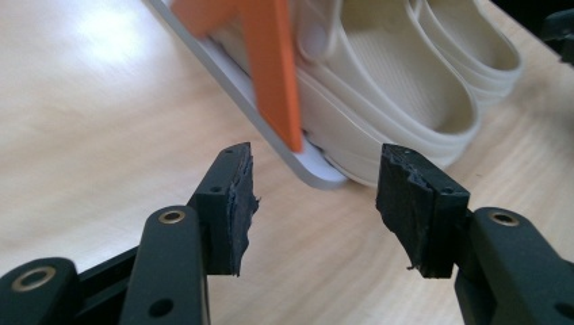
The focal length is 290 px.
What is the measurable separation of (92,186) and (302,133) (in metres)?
0.120

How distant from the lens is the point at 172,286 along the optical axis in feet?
0.169

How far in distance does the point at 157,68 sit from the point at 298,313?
173 millimetres

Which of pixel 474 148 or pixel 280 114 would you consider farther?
pixel 474 148

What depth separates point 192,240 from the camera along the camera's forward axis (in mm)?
63

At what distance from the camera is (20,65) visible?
16.7cm

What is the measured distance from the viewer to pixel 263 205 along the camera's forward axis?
16.9 cm

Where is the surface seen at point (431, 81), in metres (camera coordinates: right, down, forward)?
(0.091, -0.051, 0.185)

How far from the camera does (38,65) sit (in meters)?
0.170

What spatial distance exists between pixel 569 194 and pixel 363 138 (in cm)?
24.8

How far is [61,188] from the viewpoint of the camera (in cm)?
14.1

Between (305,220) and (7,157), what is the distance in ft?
0.504

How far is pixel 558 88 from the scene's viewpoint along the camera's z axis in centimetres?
37.6

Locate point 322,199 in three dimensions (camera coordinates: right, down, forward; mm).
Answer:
(22, 23, 184)

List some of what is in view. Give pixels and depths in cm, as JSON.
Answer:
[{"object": "clogs", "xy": [398, 88], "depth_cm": 19.1}]

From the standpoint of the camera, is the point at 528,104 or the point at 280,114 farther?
the point at 528,104

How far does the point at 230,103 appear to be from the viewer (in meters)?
0.199

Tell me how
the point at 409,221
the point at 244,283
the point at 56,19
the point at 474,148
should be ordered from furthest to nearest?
the point at 474,148, the point at 56,19, the point at 244,283, the point at 409,221
